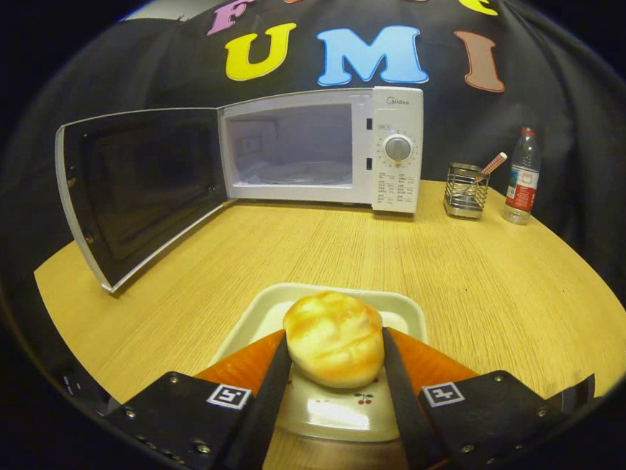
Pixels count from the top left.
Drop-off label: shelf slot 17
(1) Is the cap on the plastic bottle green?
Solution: No, it's red
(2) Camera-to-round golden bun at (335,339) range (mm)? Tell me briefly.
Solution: Depth: 121 mm.
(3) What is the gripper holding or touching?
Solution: A round golden bun
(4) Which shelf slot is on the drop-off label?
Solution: Slot 17
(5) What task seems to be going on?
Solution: Heating up food in the microwave
